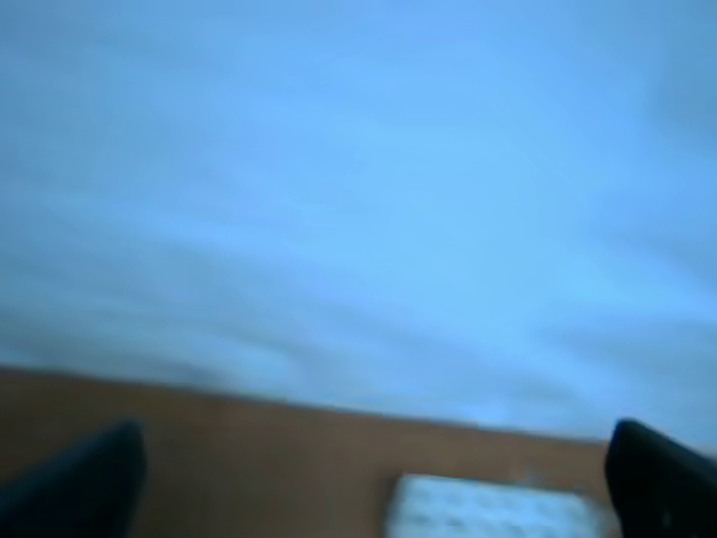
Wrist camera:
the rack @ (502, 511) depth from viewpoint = 430 mm
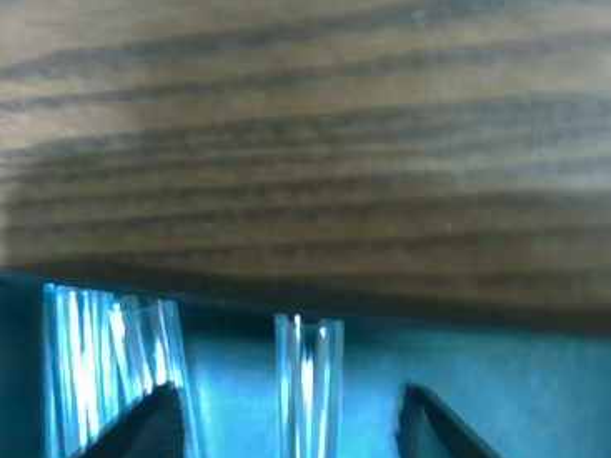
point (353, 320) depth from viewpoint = 141 mm
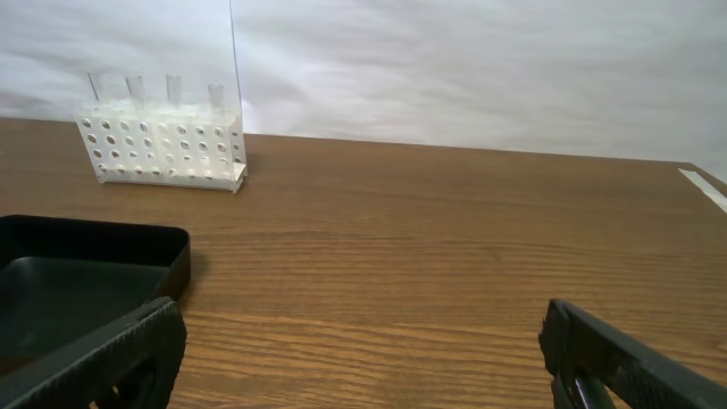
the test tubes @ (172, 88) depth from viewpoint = 572 mm
